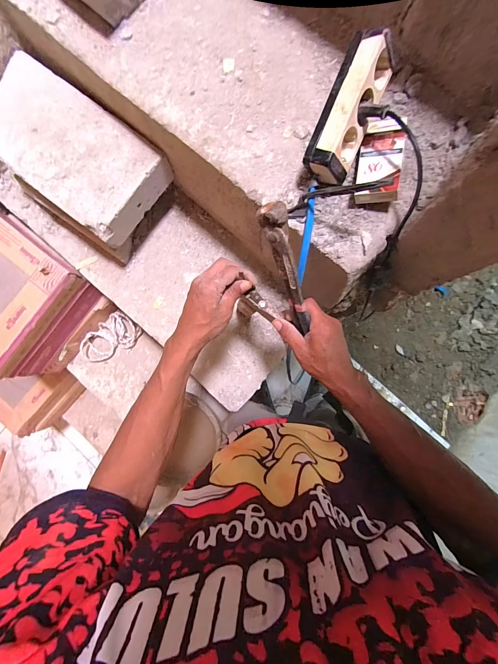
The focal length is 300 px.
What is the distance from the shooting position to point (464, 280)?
1.524m

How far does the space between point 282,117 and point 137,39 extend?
0.875 ft

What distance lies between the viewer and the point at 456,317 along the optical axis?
1.485m

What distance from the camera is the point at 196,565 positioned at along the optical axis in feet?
0.670

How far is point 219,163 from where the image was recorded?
17.29 inches

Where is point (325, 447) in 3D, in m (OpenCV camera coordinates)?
(0.097, 0.146, 0.375)

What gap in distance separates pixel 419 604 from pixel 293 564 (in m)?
0.079

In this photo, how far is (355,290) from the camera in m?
0.554

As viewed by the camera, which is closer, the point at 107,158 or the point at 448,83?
the point at 448,83

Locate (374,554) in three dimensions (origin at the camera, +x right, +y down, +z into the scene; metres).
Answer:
(0.094, 0.166, 0.222)

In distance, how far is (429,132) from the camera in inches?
16.11

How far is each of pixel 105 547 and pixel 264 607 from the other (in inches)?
6.02

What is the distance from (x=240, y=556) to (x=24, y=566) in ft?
0.554

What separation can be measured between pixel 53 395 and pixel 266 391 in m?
0.808

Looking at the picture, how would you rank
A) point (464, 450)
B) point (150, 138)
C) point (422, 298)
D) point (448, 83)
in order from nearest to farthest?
1. point (448, 83)
2. point (150, 138)
3. point (464, 450)
4. point (422, 298)

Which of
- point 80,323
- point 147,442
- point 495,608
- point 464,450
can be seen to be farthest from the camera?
point 464,450

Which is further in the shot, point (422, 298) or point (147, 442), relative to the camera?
point (422, 298)

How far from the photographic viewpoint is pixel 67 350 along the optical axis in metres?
0.867

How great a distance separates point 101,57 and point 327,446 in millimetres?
678

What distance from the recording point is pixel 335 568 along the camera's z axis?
0.201 meters

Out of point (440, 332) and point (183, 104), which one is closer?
point (183, 104)

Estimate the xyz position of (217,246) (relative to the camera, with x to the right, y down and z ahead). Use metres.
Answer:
(-0.070, -0.194, 0.672)

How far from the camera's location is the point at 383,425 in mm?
352
